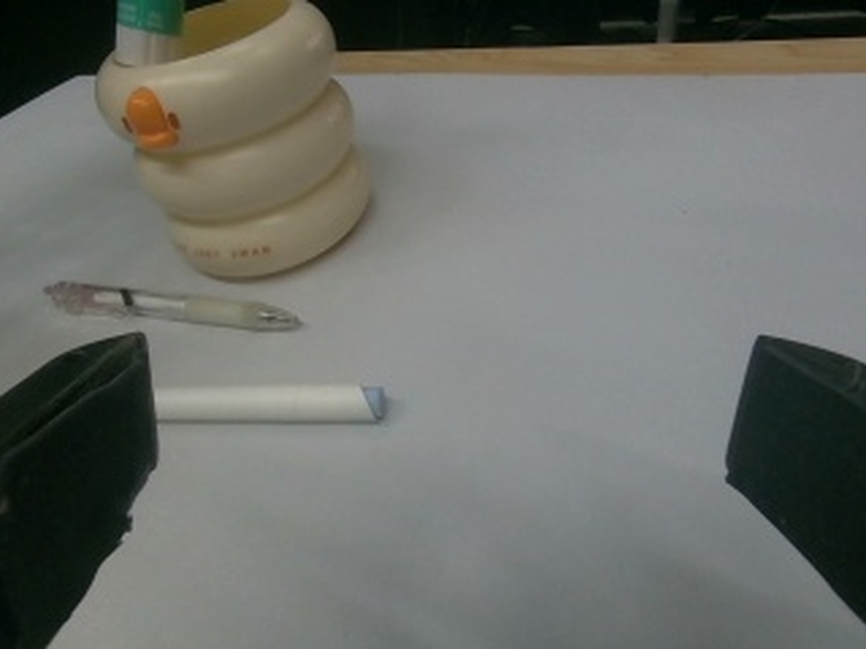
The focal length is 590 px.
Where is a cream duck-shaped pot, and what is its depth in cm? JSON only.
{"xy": [231, 114], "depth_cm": 21.8}
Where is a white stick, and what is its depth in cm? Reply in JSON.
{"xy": [274, 404], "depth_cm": 20.5}
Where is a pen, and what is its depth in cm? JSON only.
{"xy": [79, 298], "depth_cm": 29.4}
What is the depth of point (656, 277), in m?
0.222
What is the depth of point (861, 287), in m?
0.197
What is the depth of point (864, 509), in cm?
6.6
